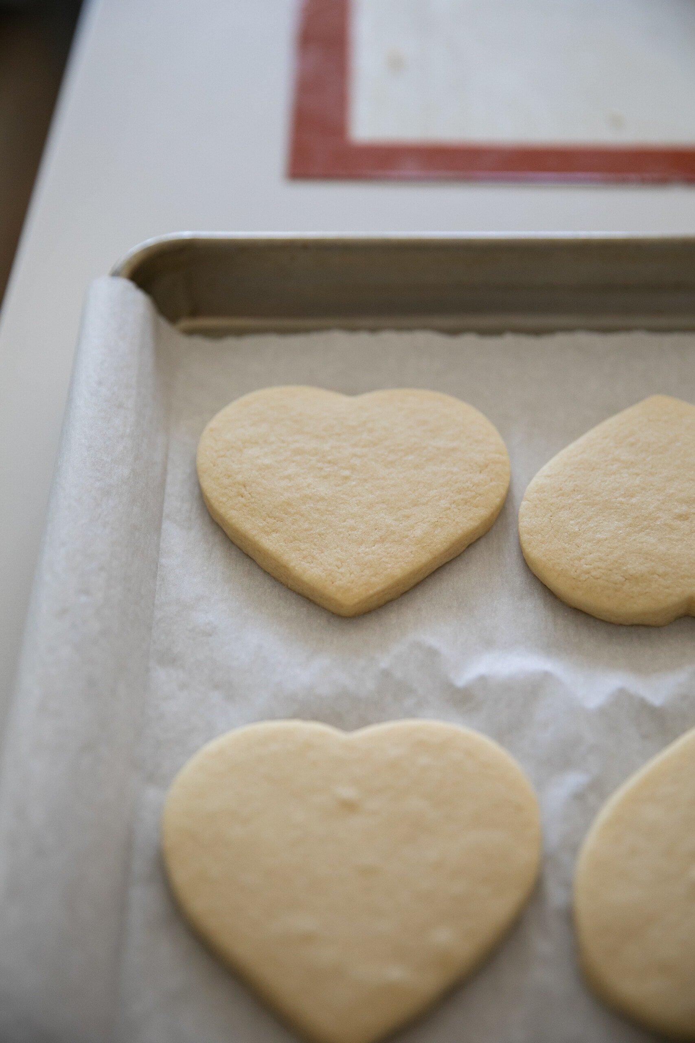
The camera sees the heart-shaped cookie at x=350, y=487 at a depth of 0.346 metres.
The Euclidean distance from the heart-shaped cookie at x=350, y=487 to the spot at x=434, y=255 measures 0.081 metres.
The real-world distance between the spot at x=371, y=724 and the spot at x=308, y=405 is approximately 0.099 metres.
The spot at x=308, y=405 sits 0.362 metres from the camera.
